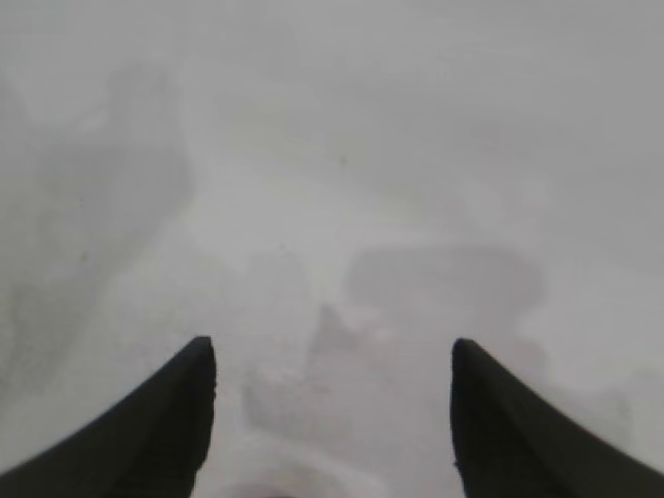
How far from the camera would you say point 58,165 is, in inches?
11
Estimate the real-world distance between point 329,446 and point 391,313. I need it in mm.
62
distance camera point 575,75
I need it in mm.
234
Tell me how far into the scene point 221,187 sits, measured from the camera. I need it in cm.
26
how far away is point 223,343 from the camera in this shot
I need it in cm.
24
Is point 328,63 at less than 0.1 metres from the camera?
No
